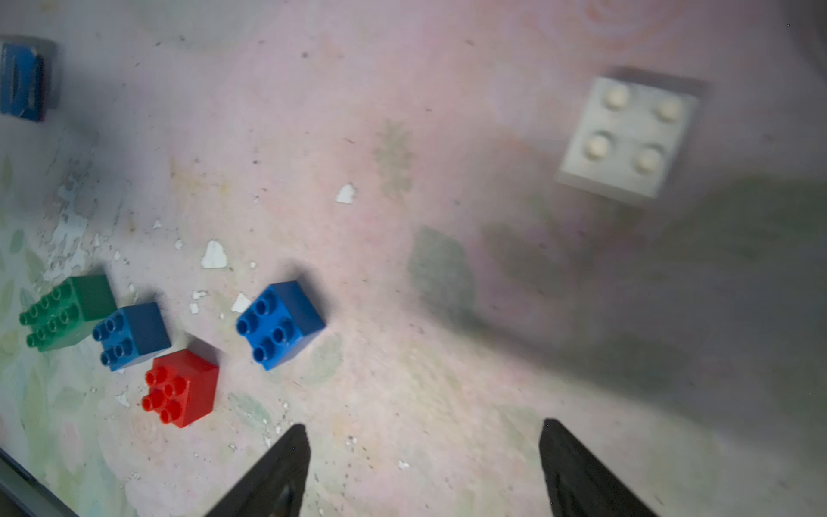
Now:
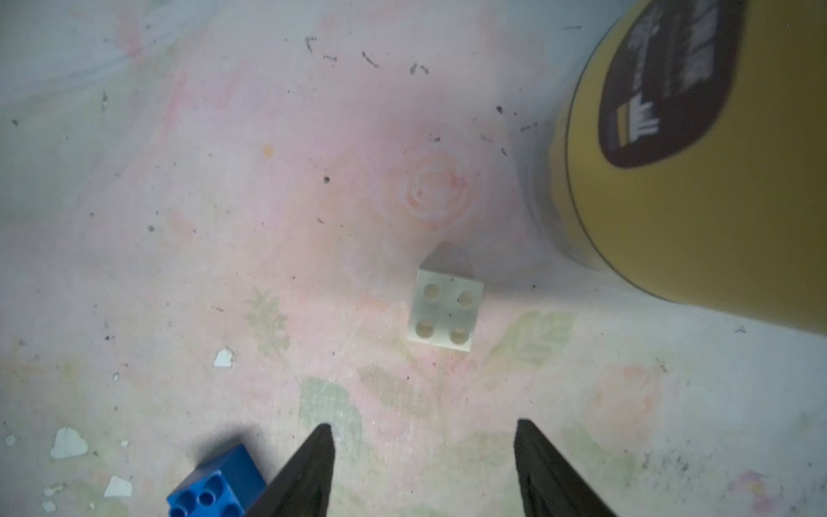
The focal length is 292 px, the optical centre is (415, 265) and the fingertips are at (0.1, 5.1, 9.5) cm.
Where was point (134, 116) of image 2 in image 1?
out of view
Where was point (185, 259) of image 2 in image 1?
[328, 86]
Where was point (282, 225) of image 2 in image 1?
[427, 48]
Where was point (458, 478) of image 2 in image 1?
[586, 390]
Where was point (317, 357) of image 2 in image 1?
[439, 205]
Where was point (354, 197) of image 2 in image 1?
[515, 11]
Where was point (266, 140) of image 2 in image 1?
out of view
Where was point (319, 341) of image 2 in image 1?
[444, 186]
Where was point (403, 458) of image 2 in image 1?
[517, 345]
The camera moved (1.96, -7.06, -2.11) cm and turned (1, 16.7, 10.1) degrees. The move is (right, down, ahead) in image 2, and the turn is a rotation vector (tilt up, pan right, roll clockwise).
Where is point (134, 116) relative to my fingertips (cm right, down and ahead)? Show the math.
In image 1: out of view, so can't triangulate
Estimated depth ≈ 15.3 cm
Right of the camera ≈ -14.8 cm
Down from the camera ≈ -7.3 cm
Offset = (right, down, depth) − fingertips = (-14.8, -7.3, 15.3) − (0.1, 5.1, 9.5) = (-14.9, -12.4, 5.8) cm
Would the fingertips close on that exact spot? no
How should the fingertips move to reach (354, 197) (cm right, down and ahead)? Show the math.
In image 1: (515, 11)
Lens distortion: small
Without the rotation = (515, 11) rotated by (-1, -16.7, -10.1) degrees = (383, 22)
Shift in y = 22 − 197 = -175 px
Pixels from centre = 22 − 265 = -243 px
Depth = (focal length × move down − pixels from centre × move ahead) ÷ shift = (292 × (-7.06) − (-243) × (-2.11)) ÷ (-175) = (-2061.52 − 512.73) ÷ (-175) = -2574.25 ÷ (-175) = 14.7 cm
Right of the camera ≈ -3.1 cm
Down from the camera ≈ -3.2 cm
Offset = (right, down, depth) − fingertips = (-3.1, -3.2, 14.7) − (0.1, 5.1, 9.5) = (-3.2, -8.3, 5.2) cm
Would the fingertips close on that exact spot? no
